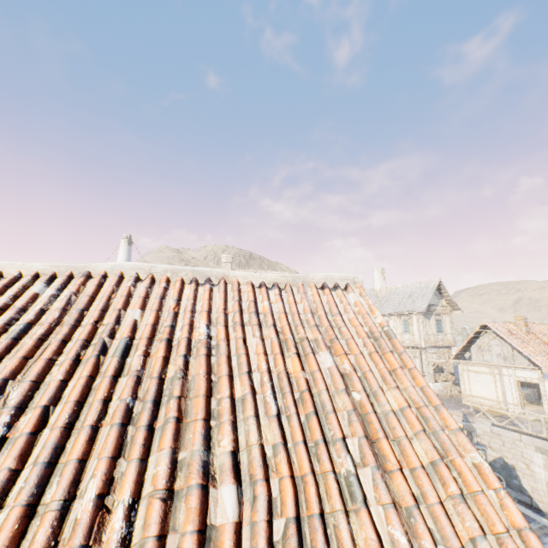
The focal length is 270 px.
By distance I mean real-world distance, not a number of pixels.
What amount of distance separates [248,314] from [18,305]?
2.40 m

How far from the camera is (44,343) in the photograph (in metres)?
2.56

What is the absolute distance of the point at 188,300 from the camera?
10.8 feet

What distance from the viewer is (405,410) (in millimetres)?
2471

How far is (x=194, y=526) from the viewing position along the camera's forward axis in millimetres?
1598

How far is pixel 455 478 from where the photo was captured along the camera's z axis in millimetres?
2080

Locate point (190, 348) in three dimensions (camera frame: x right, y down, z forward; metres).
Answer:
(-0.83, 0.75, 2.74)

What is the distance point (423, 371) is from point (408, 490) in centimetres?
2619

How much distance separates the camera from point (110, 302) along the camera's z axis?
312 cm

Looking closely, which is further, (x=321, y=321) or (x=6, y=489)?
(x=321, y=321)

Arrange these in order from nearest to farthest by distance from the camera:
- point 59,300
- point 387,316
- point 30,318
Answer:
point 30,318 → point 59,300 → point 387,316

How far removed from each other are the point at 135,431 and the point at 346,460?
1578 millimetres

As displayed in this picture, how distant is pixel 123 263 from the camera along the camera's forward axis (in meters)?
3.59

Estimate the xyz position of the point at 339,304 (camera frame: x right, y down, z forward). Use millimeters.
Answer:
(899, 417, 3762)

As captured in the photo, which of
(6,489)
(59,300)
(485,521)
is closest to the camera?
(6,489)

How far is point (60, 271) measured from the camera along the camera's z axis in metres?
3.41

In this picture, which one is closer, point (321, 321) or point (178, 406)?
point (178, 406)

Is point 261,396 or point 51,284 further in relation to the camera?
point 51,284

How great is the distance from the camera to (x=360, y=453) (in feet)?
6.96

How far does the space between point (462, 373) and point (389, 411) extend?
924 inches

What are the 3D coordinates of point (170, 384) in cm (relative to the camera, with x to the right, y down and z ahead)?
(-90, 97, 238)

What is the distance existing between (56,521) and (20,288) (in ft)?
8.34

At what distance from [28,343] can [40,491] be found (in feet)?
4.37
